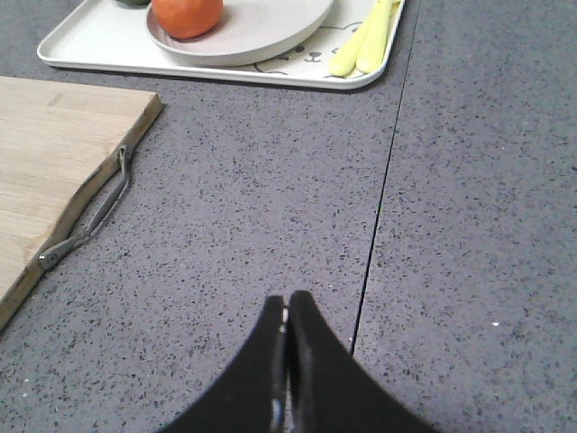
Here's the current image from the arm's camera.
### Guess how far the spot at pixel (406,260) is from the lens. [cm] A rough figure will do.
28 cm or so.

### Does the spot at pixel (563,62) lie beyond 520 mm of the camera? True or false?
False

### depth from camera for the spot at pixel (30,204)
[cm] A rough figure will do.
It's roughly 34 cm from the lens.

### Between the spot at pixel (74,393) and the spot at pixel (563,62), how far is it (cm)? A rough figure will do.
Around 44 cm, point to point.

